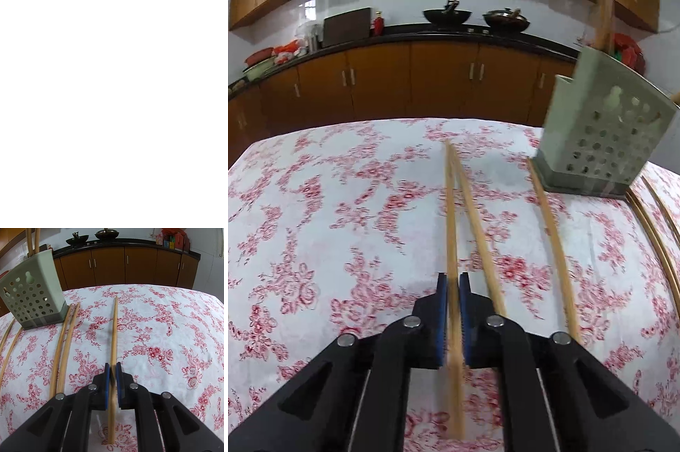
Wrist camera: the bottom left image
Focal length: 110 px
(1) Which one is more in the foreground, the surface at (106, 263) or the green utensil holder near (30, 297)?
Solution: green utensil holder near (30, 297)
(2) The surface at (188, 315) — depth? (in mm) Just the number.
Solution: 195
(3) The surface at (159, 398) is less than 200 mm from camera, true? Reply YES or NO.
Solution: YES.
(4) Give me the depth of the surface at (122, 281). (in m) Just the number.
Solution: 1.237
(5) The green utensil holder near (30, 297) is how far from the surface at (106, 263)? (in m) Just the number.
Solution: 1.215
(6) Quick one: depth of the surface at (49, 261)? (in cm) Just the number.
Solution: 12.1
